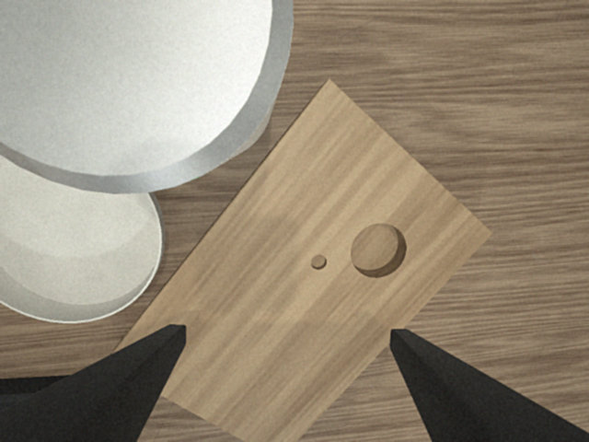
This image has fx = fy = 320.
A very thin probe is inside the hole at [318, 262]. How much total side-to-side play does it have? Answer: 0.009 m
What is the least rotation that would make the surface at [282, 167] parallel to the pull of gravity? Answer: 90 deg
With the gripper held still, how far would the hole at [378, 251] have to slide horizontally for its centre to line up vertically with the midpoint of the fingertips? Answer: 0.058 m
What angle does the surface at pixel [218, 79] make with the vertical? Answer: 90 deg
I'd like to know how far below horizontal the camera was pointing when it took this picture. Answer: 75 deg
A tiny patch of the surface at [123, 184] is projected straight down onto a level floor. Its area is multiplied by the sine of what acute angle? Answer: 45 deg
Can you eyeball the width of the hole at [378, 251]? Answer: 0.033 m
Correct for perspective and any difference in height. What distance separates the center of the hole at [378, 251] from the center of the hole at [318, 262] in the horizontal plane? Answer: 0.035 m
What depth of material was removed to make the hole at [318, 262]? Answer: 0.004 m
